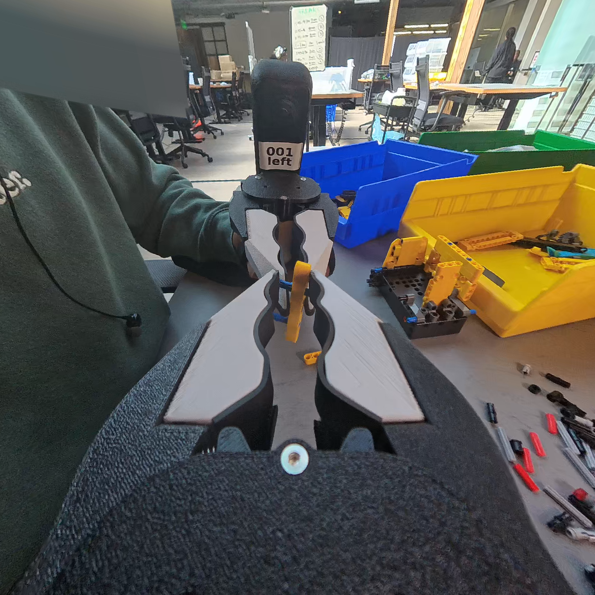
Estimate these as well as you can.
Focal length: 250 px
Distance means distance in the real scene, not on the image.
* **the spot at pixel column 588, row 13–the spot at pixel column 543, row 353 distance:** 239.9 inches.
* **the spot at pixel column 503, row 34 depth beyond the spot at pixel column 102, row 181:** 179.0 inches.
* **the spot at pixel column 503, row 34–the spot at pixel column 243, row 210 distance:** 309.1 inches.
* **range to the spot at pixel column 211, row 1:** 188.7 inches.
* **farther from camera (the spot at pixel column 543, row 353 vs the spot at pixel column 588, row 13):** The spot at pixel column 588, row 13.
* **depth at the spot at pixel column 528, row 134:** 24.0 inches.
